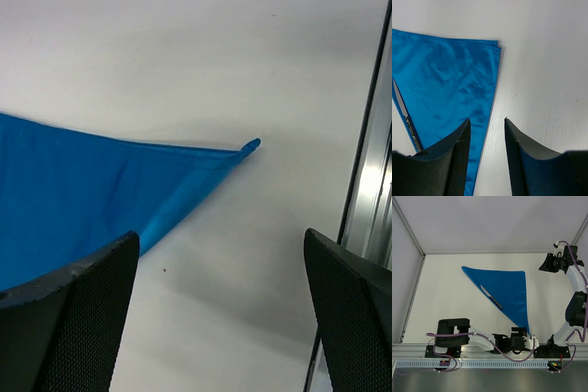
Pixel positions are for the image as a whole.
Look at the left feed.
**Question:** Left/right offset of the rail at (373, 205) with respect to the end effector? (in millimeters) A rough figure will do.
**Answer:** 69 mm right

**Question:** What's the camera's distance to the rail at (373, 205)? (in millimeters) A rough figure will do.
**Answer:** approximately 143 mm

